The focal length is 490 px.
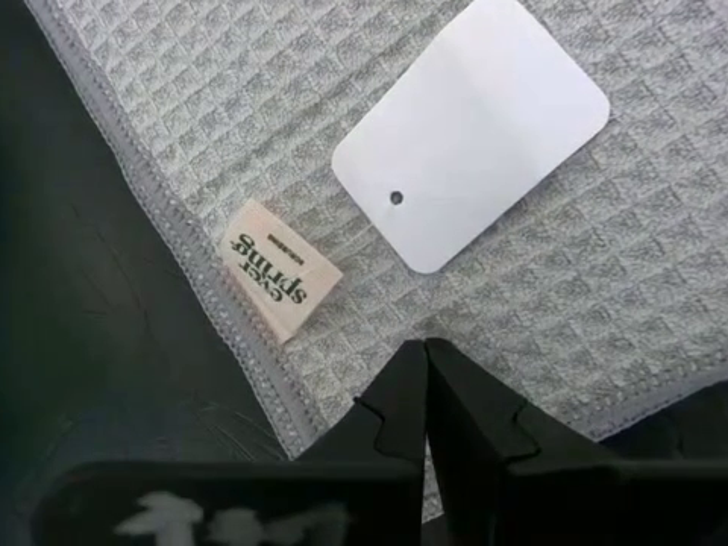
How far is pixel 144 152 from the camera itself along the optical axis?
12.8cm

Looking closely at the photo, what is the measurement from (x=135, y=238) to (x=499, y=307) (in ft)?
0.313

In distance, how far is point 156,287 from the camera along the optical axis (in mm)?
131

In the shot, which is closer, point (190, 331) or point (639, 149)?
point (639, 149)

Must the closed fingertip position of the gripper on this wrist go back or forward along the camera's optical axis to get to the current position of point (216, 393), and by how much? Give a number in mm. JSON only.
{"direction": "forward", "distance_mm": 22}

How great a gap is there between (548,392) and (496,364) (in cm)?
1.2

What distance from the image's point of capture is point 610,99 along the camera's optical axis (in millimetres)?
93

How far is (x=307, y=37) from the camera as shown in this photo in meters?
0.111

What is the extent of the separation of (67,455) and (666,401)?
0.535 feet

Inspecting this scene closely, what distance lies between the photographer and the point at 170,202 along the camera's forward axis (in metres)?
0.127

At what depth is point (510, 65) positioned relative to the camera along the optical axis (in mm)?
97

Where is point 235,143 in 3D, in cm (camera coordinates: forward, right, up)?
(12.0, -3.1, 3.1)

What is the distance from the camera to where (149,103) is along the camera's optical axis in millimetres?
127

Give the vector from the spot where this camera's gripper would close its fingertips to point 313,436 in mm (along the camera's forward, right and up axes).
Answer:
(14, -26, -22)

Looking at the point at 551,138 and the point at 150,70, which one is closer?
the point at 551,138

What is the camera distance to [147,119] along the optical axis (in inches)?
5.01

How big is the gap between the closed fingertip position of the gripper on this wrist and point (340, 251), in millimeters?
31

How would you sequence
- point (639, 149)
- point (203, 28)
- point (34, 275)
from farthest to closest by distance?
point (34, 275) → point (203, 28) → point (639, 149)

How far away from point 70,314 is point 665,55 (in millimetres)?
158

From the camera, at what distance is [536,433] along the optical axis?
63 millimetres

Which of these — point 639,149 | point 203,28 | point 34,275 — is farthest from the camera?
point 34,275

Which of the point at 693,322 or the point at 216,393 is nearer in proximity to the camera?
the point at 693,322

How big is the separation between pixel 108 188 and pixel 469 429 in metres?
0.114

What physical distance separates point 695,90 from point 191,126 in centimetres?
11.0

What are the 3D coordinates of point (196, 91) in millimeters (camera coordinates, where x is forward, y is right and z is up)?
(122, -41, 45)

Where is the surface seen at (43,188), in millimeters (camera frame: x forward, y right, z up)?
(139, -90, 24)

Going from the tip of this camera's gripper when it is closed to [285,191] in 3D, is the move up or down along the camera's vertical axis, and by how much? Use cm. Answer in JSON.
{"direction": "up", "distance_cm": 3.8}
